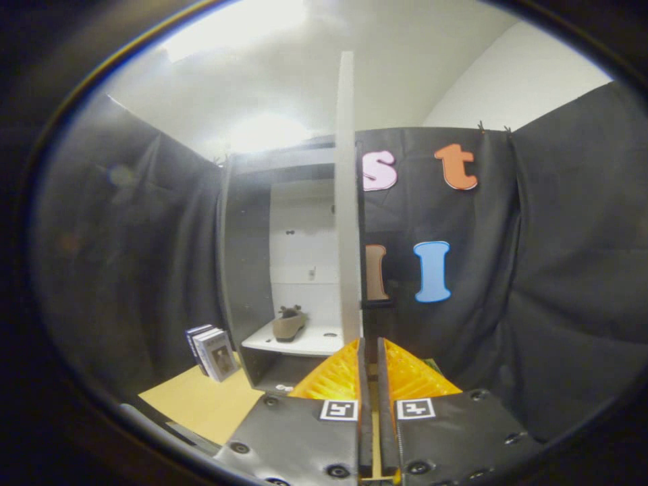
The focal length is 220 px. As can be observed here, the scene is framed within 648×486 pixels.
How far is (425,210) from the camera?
2.482 feet

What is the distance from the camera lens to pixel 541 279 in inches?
18.10

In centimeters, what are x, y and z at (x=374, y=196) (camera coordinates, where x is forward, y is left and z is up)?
(83.4, -19.1, 21.3)

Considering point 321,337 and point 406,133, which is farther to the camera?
point 406,133

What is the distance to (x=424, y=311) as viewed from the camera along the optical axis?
0.757 m

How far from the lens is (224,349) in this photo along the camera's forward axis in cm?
74.6

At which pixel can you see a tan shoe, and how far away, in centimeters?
(290, 325), 57.5 centimeters

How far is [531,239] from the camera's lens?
1.713ft

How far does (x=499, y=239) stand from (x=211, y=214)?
1.394 metres

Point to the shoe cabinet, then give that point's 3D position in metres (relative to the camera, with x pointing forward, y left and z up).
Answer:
(251, 271), at (0.673, 0.233, -0.097)

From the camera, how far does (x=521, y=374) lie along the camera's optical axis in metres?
0.438

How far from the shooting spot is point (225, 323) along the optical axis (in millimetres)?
1041

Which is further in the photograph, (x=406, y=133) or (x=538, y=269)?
(x=406, y=133)

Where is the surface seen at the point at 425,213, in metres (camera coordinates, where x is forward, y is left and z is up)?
(0.756, -0.373, 0.130)

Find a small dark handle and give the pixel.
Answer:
[377, 303]

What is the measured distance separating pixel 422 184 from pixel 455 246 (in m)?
0.300

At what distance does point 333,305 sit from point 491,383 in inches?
34.33

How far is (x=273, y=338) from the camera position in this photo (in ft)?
1.910

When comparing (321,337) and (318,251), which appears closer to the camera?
(321,337)

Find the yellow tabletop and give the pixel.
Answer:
(198,405)

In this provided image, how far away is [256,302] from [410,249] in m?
0.587
